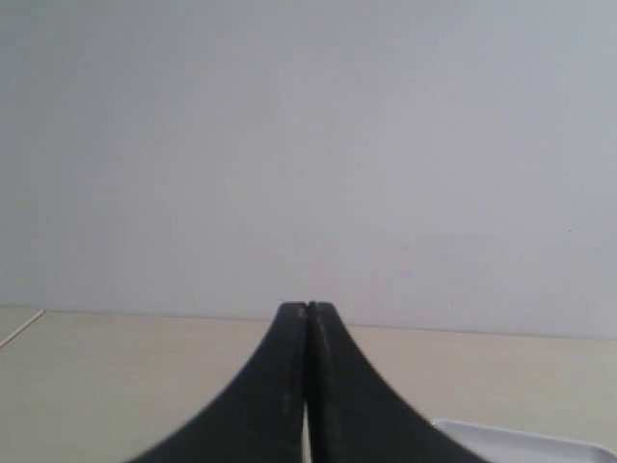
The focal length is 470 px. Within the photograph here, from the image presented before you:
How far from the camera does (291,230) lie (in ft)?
2.213

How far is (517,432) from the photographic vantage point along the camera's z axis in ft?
1.593

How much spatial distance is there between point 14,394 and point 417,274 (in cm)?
51.8

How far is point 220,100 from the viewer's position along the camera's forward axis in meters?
0.622

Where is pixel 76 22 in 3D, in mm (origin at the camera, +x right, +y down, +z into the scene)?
(-286, -233, 596)

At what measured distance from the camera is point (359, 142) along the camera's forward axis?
0.636 meters

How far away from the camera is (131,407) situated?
503mm

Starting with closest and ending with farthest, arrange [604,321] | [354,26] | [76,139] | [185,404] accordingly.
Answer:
[185,404] → [354,26] → [76,139] → [604,321]

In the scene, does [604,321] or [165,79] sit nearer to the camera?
[165,79]

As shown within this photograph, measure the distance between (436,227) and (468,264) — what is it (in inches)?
2.96

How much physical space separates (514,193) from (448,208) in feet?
0.293

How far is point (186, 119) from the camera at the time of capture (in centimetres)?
63.0

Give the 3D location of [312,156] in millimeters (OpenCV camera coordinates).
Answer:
(8, -72, 643)

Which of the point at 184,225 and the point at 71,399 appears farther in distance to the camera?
the point at 184,225

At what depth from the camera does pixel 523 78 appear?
0.607 meters

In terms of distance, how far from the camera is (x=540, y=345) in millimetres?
686

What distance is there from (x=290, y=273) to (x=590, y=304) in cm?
43.9
